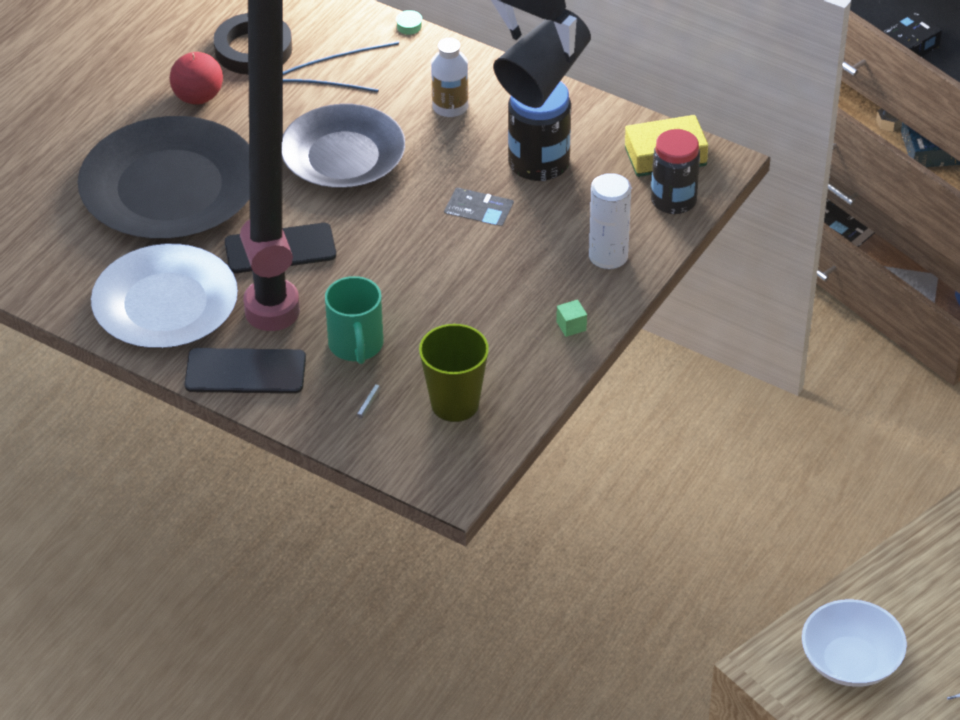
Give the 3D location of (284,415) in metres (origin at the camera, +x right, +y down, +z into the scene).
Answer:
(-0.251, 0.071, 3.319)

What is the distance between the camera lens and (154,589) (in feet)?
13.024

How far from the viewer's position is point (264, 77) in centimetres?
312.7

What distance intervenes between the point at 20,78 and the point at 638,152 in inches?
36.26

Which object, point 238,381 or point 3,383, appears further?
point 3,383

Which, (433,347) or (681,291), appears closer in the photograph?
(433,347)

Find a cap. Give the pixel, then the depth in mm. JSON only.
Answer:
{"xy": [409, 22], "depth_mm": 3840}

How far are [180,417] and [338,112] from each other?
0.743 metres

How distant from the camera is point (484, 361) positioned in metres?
3.242

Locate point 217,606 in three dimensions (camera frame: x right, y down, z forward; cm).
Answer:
(-40.1, 37.7, 394.6)

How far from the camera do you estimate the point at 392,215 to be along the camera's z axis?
357.5 cm

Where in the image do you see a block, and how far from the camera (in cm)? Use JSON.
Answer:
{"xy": [571, 318], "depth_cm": 339.3}

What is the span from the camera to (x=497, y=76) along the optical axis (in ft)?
10.744

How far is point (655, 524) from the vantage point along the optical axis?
13.292 feet

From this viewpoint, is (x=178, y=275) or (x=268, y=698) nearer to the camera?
(x=178, y=275)

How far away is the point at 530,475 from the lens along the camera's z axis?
13.528ft

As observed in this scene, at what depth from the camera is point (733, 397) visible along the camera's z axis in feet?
13.899

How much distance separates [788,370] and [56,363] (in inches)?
47.74

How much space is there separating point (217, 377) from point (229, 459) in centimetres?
81.1
